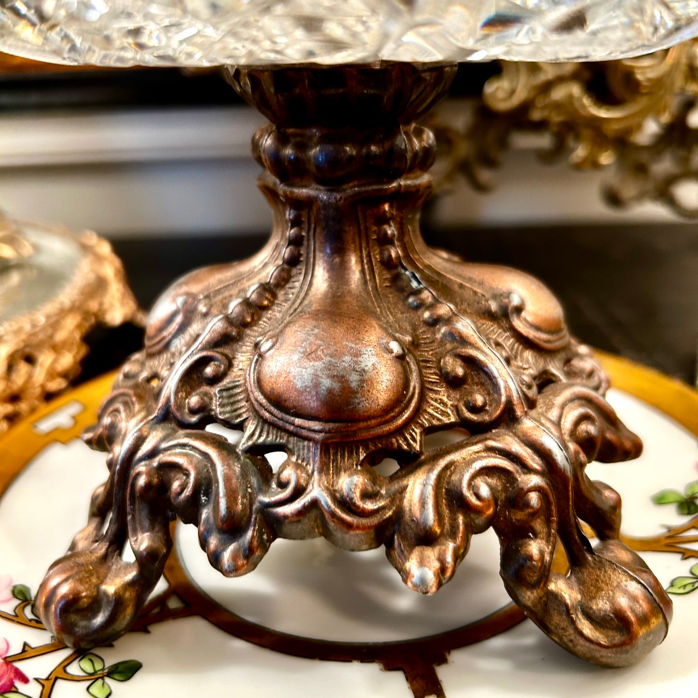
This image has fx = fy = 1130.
Prompt: Is the ornate metal stand near column 359, row 396's width under 2 inches? True or false?
Response: false

Prompt: What's the grasp width for the curled scroll leg near column 594, row 589?
Response: 0.9 inches, roughly.

Prompt: What's the depth to the curled scroll leg near column 594, row 589?
Response: The depth is 7.7 inches.

